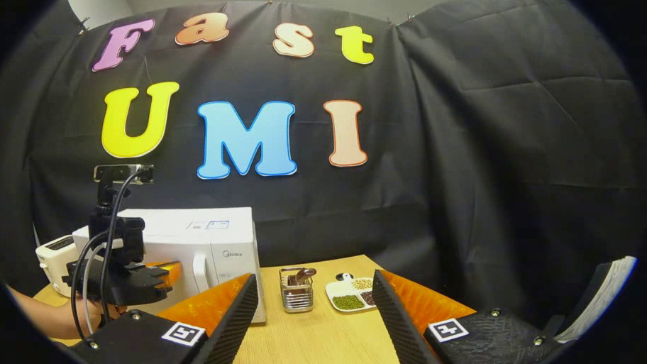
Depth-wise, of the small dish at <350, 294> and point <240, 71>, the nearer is the small dish at <350, 294>.
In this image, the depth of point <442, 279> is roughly 0.844 metres.
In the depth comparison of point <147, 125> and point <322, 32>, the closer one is point <147, 125>.
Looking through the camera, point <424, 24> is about 0.790 metres away.
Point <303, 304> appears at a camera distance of 0.459 metres.
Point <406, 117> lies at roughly 0.940 metres from the camera.
